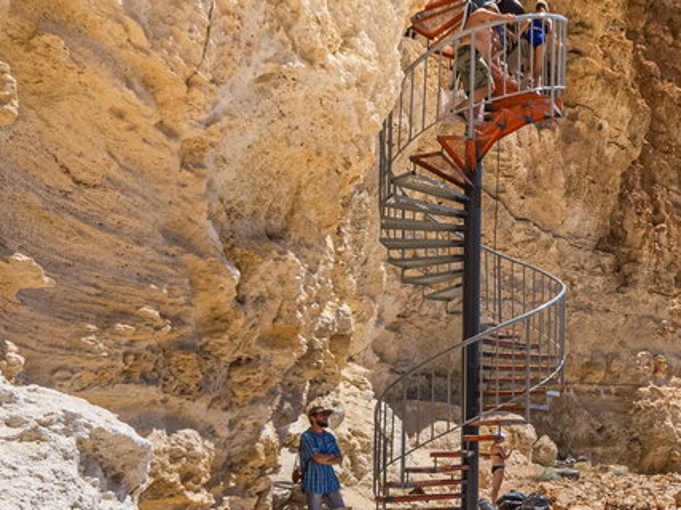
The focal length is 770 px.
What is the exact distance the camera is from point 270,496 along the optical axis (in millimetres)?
5228

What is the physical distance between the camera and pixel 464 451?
6774 millimetres

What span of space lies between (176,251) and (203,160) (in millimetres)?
463

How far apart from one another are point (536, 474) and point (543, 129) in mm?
7110

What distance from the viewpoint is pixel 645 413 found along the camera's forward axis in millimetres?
15337

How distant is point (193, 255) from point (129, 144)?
0.63 metres

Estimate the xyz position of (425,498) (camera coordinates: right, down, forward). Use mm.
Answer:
(806, 2199, 6941)

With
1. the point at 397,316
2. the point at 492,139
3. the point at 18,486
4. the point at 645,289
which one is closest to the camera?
the point at 18,486

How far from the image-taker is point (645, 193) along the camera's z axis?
1704cm

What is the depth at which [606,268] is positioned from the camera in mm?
16263

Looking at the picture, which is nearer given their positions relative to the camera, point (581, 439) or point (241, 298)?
point (241, 298)

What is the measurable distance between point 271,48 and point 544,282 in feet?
38.3

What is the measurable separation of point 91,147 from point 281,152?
1058mm

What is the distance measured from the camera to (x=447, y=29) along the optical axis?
7.59m

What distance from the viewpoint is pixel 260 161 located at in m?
4.47

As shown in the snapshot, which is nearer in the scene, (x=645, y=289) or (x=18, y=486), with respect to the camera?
(x=18, y=486)

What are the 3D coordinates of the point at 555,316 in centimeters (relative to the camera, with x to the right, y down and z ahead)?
(371, 106, 1271)

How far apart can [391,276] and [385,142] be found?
4.58m

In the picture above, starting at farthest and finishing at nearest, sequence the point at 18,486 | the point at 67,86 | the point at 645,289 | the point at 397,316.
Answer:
the point at 645,289
the point at 397,316
the point at 67,86
the point at 18,486

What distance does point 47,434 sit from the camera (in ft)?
7.61

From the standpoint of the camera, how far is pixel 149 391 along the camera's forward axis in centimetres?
407

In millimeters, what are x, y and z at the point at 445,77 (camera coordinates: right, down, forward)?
(1742, -2783, 12182)

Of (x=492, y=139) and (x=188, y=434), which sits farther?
(x=492, y=139)
